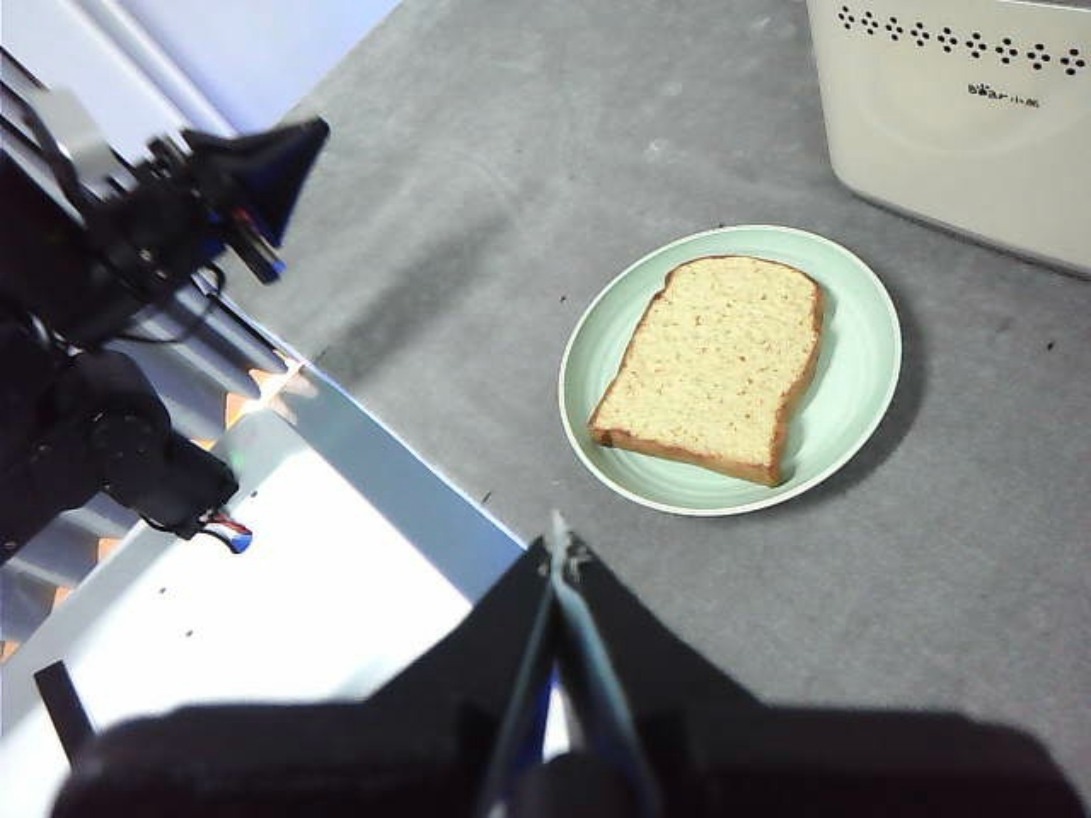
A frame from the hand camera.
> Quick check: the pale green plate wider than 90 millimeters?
Yes.
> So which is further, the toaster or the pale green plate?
pale green plate
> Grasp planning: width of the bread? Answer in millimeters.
109
